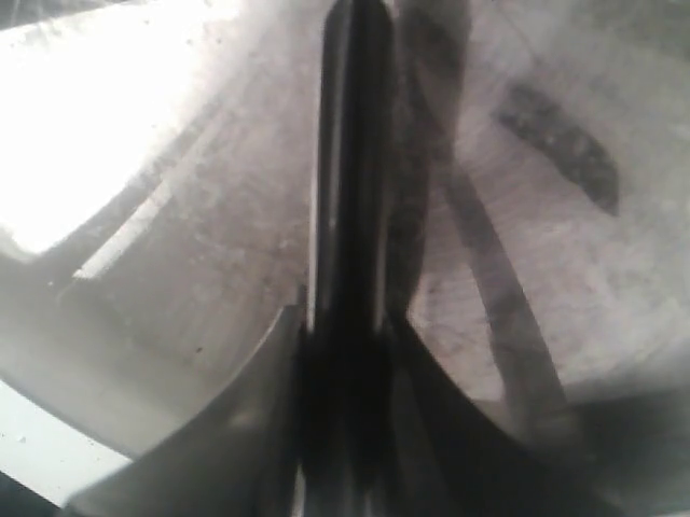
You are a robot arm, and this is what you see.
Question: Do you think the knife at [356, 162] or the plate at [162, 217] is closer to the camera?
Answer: the knife

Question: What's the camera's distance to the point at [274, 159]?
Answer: about 11.6 centimeters

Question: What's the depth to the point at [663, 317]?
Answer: about 11.7 centimeters

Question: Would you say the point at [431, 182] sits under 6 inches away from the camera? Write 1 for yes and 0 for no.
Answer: 1

